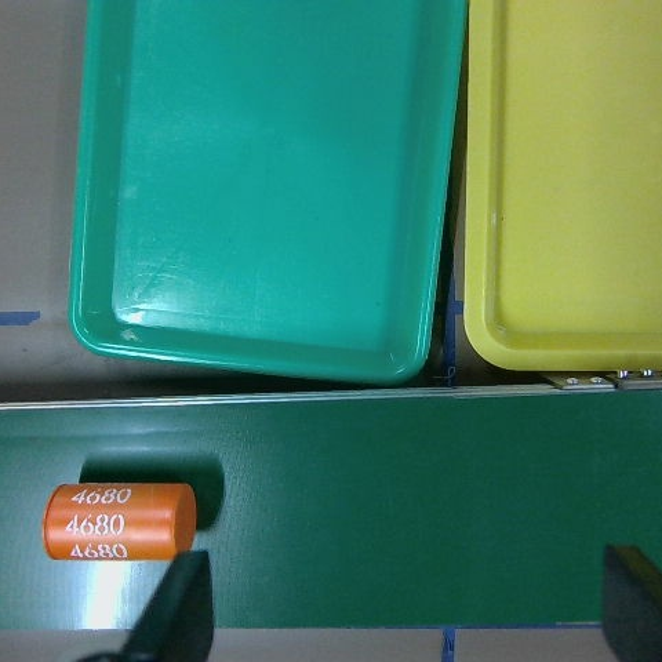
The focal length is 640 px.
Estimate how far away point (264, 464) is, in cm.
40.6
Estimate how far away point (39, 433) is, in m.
0.41
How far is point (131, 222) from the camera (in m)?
0.46
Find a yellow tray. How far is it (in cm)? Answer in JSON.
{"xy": [629, 219], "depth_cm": 44.8}
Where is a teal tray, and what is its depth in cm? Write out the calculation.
Pixel: (264, 138)
Edge pixels: (79, 167), (444, 193)
Span in pixels = √((444 − 79)² + (193 − 167)²) = 366 px
Real span ≈ 24.9 cm
Depth = focal length × real span / span in pixels = 640 × 24.9 / 366 = 43.5 cm
